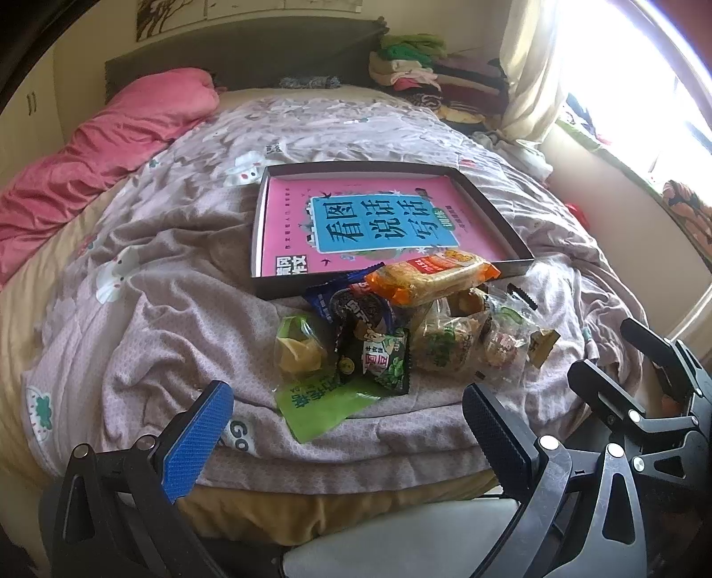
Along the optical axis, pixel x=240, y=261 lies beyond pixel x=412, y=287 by 9.0 cm.
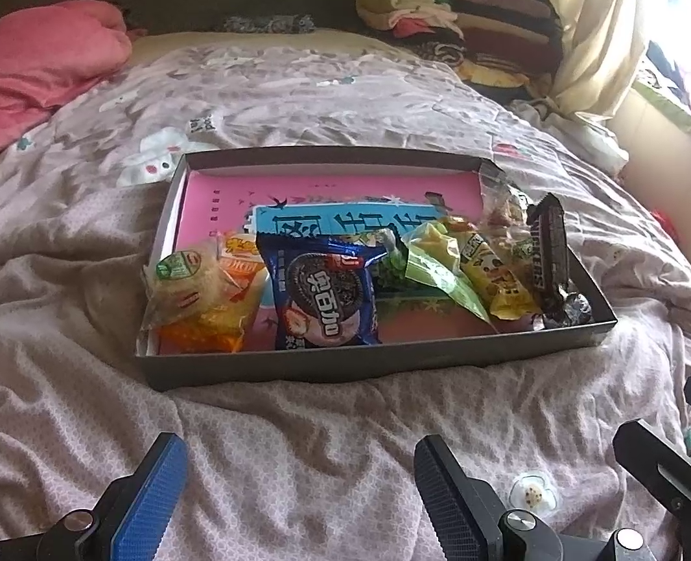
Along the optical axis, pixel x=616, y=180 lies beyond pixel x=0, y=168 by 92.4 cm.
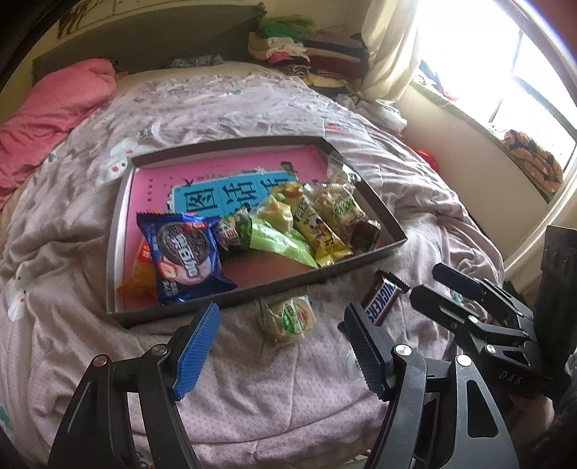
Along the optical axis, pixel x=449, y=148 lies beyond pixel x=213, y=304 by 104.8 cm.
